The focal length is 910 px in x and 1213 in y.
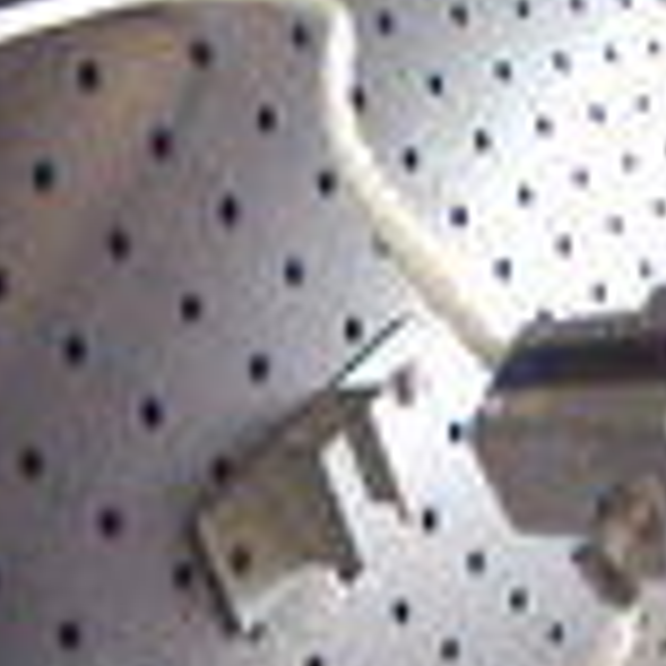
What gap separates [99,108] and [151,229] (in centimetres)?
2.8

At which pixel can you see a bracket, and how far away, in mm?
(315, 488), 244 mm

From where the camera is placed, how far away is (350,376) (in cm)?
27.3

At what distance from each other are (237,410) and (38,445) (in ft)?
0.19

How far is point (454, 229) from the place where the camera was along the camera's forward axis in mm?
307

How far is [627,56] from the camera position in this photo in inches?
14.72

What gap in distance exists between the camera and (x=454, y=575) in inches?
11.81

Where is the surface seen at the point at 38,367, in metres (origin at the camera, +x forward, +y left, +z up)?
(0.220, 0.074, -0.006)

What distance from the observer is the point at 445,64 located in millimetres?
308

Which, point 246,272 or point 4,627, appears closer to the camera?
point 4,627

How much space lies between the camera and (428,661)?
29.2cm

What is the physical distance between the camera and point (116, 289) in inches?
9.22

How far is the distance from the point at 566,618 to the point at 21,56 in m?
0.24

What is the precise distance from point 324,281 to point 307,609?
7.4cm

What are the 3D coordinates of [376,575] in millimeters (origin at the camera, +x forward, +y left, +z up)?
(280, -14, -57)

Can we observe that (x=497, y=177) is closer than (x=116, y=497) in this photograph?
No

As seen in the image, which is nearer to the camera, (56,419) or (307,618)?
(56,419)

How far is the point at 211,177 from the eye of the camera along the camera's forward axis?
25.2 centimetres
